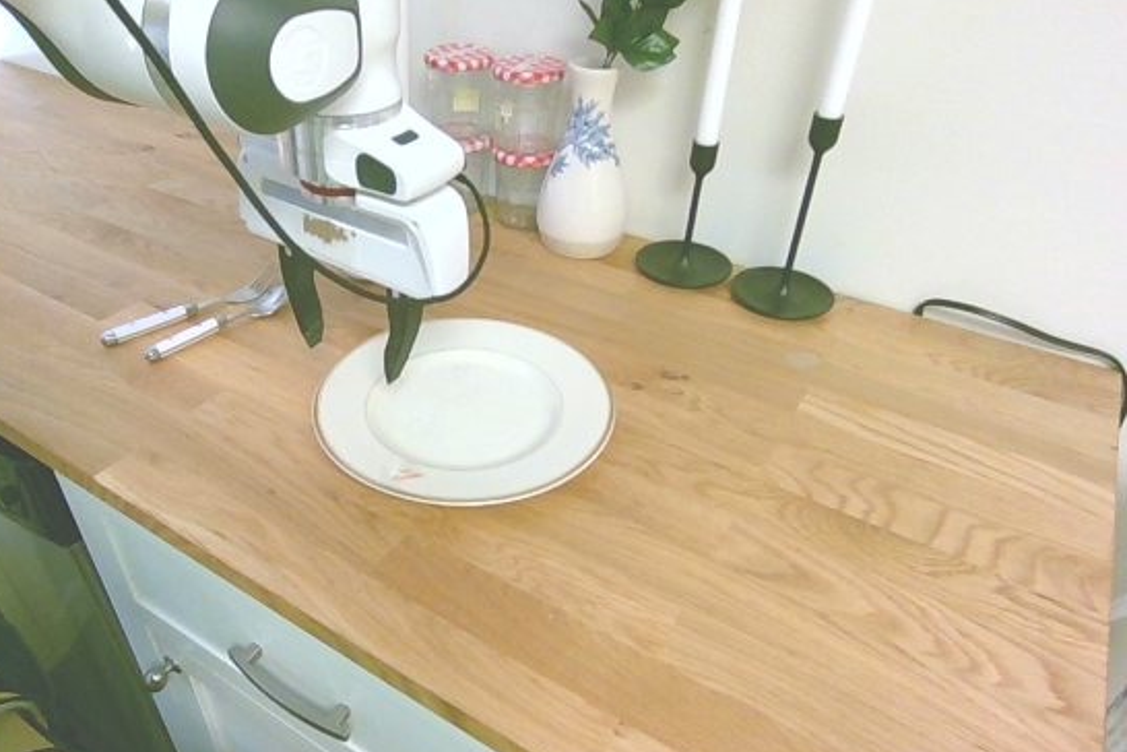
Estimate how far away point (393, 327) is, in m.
0.617
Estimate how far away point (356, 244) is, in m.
0.583
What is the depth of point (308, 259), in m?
0.644
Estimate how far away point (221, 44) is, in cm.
40.3
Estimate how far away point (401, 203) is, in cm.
52.7
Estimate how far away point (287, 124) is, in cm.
45.2
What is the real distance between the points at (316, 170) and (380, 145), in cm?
4.9
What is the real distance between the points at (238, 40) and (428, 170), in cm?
14.9
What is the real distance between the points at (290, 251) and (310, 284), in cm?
3.2
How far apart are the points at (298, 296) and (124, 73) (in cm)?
24.2
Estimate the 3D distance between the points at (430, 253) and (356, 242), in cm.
7.1
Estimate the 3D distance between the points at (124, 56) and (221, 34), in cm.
7.3
